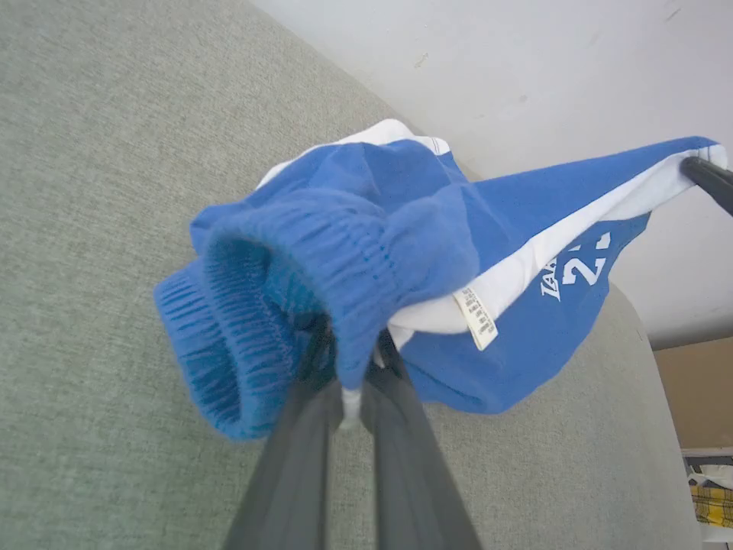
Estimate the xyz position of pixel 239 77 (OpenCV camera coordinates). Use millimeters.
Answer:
(-73, -114, 211)

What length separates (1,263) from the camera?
4.47 inches

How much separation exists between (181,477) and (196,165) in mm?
126

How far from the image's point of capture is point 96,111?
0.149m

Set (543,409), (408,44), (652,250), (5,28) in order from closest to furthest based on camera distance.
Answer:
(5,28) < (543,409) < (408,44) < (652,250)

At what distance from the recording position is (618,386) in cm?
39.4

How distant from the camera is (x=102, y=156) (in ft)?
0.472

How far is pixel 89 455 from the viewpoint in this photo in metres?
0.112

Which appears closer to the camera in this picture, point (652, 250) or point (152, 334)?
point (152, 334)

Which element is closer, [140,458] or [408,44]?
[140,458]

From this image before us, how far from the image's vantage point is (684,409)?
89.3cm

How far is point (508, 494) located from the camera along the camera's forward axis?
22.3 cm

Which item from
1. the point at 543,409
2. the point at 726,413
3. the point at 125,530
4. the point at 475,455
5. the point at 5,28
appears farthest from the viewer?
the point at 726,413

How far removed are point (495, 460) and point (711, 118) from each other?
0.512 m

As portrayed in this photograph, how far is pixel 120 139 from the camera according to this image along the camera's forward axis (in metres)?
0.151

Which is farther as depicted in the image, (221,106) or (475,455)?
(475,455)

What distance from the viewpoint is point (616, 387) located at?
389mm

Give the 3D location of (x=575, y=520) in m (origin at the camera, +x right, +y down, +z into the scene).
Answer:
(0.145, 0.171, 0.260)

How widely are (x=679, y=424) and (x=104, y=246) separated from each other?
47.05 inches

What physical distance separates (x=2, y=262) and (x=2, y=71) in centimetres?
7.9

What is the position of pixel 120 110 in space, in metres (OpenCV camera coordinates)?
(-0.105, -0.071, 0.156)

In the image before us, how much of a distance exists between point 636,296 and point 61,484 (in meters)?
1.005

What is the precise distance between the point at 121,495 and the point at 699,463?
163.2 cm
